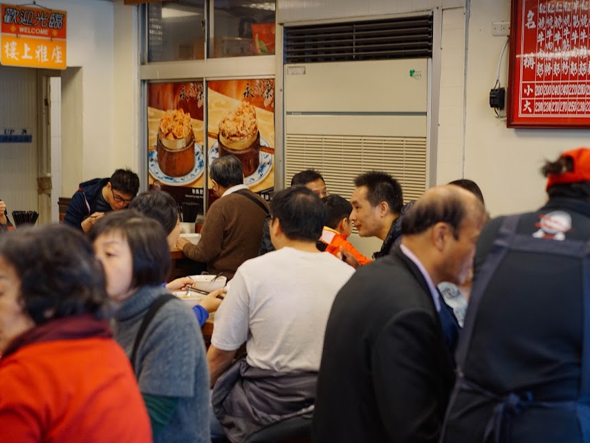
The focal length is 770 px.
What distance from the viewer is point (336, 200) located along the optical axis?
5.06 metres

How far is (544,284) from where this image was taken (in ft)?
6.46

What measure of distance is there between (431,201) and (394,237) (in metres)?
1.69

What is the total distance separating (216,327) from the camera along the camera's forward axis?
3.03 meters

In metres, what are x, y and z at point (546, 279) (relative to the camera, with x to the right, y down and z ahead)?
(0.64, 0.15, 1.97)

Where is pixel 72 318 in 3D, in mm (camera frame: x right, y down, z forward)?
(-434, 188, 1504)

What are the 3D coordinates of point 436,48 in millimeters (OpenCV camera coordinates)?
(995, -1217, 5424)

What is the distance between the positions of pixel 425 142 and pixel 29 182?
519cm

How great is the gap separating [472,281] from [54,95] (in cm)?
662

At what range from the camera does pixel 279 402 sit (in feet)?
9.71

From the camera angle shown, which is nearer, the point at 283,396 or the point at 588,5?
the point at 283,396

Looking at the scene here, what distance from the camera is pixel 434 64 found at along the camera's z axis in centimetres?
544

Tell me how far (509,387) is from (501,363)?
0.21ft

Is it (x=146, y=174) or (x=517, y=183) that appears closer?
(x=517, y=183)

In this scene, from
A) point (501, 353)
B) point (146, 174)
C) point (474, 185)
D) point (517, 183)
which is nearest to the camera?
point (501, 353)

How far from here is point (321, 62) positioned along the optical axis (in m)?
6.02

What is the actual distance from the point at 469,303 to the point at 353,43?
4.11 m

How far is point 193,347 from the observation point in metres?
2.08

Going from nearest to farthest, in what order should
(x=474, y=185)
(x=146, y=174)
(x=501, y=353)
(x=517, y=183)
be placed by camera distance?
(x=501, y=353)
(x=474, y=185)
(x=517, y=183)
(x=146, y=174)

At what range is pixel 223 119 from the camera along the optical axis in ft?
22.6

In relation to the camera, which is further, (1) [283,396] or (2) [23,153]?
(2) [23,153]

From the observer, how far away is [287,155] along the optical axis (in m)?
6.38

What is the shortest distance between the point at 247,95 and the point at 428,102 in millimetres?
1823
